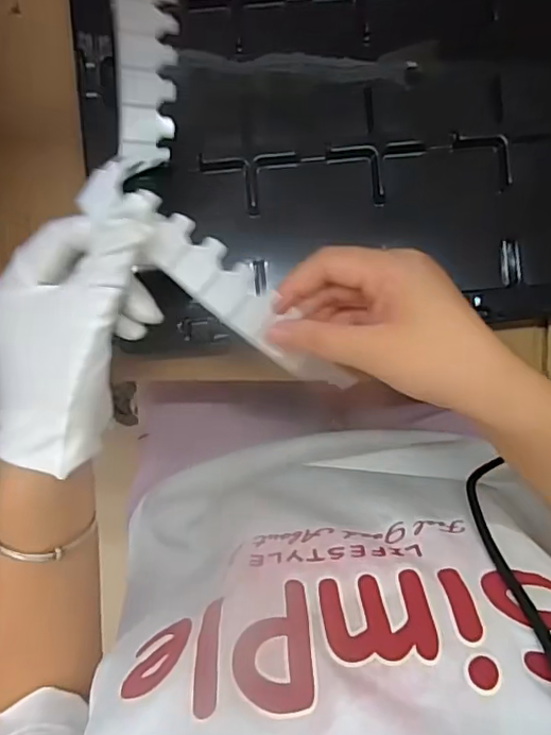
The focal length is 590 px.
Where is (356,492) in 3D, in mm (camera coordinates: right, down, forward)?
(54, 84, 397)

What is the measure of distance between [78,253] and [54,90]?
0.22m

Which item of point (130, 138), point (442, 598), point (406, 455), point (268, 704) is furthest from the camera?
point (406, 455)

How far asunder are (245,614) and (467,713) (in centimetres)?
10.2

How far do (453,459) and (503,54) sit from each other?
0.917 ft

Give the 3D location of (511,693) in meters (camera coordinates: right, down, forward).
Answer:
(0.092, 0.127, 0.230)

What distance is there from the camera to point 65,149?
44.0 cm

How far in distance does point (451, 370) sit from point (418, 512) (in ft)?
0.35

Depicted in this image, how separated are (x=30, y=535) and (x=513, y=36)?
0.42 metres

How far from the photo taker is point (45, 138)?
1.421 ft

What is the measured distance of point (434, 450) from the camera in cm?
47.4

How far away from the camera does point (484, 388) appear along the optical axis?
293mm

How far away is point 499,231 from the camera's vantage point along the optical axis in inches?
15.72

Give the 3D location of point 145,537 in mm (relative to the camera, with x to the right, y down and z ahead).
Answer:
(-111, 146, 500)

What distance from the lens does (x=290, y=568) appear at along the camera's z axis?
0.31 m

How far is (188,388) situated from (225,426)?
5.5cm

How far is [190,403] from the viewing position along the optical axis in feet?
1.86

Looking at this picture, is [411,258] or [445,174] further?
[445,174]

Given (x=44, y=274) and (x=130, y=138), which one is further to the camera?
(x=130, y=138)

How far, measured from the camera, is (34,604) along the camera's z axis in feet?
1.11

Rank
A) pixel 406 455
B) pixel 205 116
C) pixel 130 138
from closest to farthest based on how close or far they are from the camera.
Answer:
pixel 130 138
pixel 205 116
pixel 406 455

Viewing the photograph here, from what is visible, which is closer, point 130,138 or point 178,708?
point 178,708

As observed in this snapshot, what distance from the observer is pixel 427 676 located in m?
0.24
